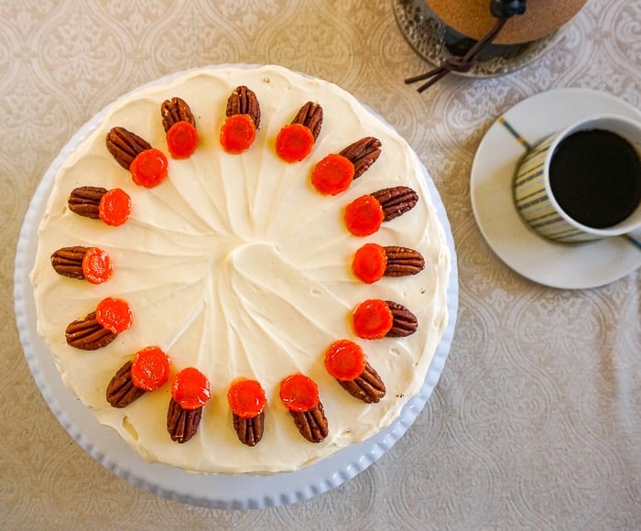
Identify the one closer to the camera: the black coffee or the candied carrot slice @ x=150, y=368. candied carrot slice
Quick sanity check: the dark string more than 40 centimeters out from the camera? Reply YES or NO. YES
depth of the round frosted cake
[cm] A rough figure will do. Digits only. 53
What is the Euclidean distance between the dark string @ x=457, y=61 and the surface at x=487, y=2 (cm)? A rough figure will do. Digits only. 5
